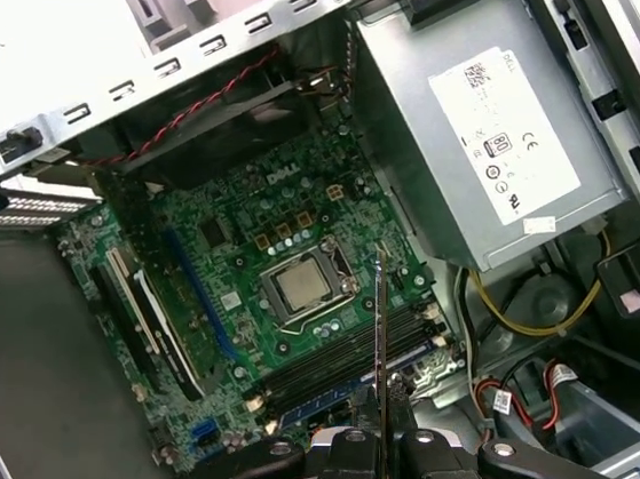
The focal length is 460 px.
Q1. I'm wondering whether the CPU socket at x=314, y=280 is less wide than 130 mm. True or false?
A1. True.

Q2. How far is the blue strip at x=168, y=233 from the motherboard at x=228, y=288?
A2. 61 mm.

